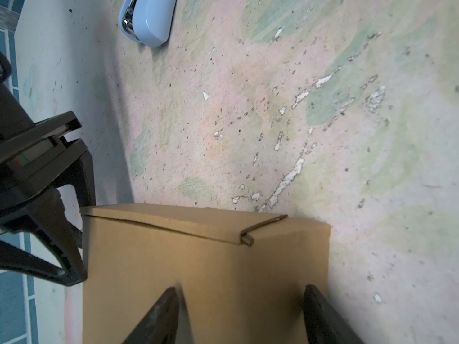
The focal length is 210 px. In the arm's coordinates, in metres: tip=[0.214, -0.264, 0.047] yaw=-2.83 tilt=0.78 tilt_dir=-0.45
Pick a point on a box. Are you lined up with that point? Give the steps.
Box: pixel (206, 262)
Where the gripper would land if it went straight down: (236, 296)
Offset right in the image ≈ -0.002 m
Offset up in the image ≈ 0.019 m
Image right, in the arm's axes = (cos(yaw), sin(yaw)) = (cos(-2.83), sin(-2.83)) = (-0.952, -0.307)
Image up, in the arm's axes = (-sin(yaw), cos(yaw)) = (0.307, -0.952)
Move = offset right · image right + offset up · image up = -0.002 · (-0.952, -0.307) + 0.019 · (0.307, -0.952) = (0.008, -0.017) m
Target = tip + move = (0.214, -0.264) + (0.008, -0.017) = (0.222, -0.281) m
Distance to move = √(0.008² + (-0.017)²) = 0.019 m
Lined up (within 0.02 m)? 0.019 < 0.02, so yes
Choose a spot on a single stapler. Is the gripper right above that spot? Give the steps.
Single stapler: pixel (150, 6)
Where the gripper would land if it went straight down: (236, 296)
Offset right in the image ≈ -0.088 m
Offset up in the image ≈ 0.176 m
Image right, in the arm's axes = (cos(yaw), sin(yaw)) = (cos(-2.83), sin(-2.83)) = (-0.952, -0.307)
Image up, in the arm's axes = (-sin(yaw), cos(yaw)) = (0.307, -0.952)
Move = offset right · image right + offset up · image up = -0.088 · (-0.952, -0.307) + 0.176 · (0.307, -0.952) = (0.138, -0.141) m
Target = tip + move = (0.214, -0.264) + (0.138, -0.141) = (0.352, -0.405) m
Distance to move = √(0.138² + (-0.141)²) = 0.197 m
Lined up (within 0.02 m)? 0.197 ≥ 0.02, so no
